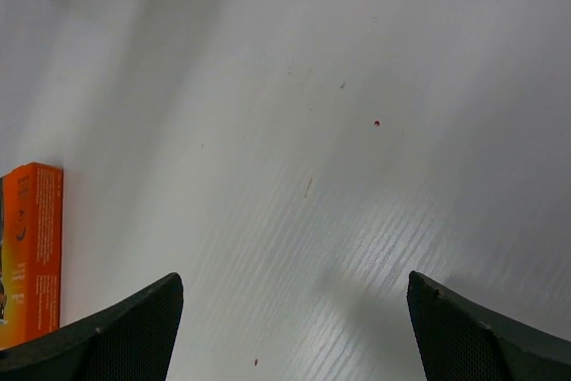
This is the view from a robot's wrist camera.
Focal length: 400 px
Find the left/right offset of the orange pack at x=19, y=204 relative to the tips of the gripper. Report lengths in mm. Tell me briefly. 226 mm to the left.
What's the approach distance from the fingertips to the orange pack at x=19, y=204? Report lengths in mm. Tell me briefly. 144 mm ahead.
